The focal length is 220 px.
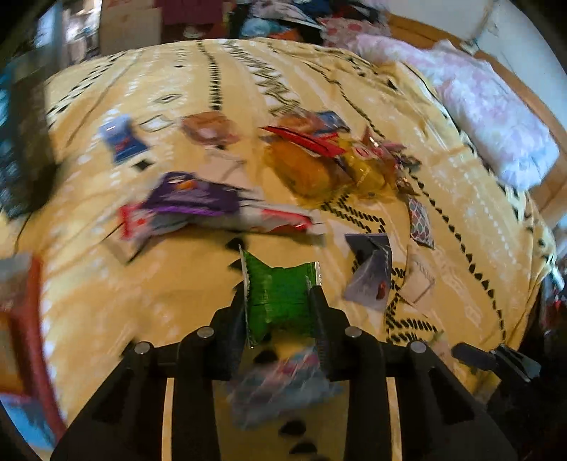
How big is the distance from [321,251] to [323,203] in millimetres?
60

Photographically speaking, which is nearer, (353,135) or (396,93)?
(353,135)

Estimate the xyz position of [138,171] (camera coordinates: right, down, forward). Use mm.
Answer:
(-152, -68, 185)

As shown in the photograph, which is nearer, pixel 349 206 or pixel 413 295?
pixel 413 295

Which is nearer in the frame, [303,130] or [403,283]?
[403,283]

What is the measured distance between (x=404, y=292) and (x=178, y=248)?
198 mm

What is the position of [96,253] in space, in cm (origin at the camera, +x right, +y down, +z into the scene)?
(-14.9, 1.4, 12.7)

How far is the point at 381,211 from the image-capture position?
0.238 m

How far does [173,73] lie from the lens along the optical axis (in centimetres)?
34.2

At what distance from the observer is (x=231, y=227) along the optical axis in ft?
0.567

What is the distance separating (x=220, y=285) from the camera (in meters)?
0.150

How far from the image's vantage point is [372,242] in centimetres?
19.9

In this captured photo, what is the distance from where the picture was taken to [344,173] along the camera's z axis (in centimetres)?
21.9

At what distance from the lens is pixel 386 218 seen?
233 mm

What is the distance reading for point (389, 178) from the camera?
0.242 m

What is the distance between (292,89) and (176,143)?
0.314m

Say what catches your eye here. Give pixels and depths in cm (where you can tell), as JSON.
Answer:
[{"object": "green snack packet", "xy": [280, 294], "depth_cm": 12.2}, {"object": "yellow bedspread", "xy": [106, 301], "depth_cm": 11.5}, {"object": "red-edged box", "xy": [24, 318]}]

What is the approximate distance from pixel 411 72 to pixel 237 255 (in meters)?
0.708
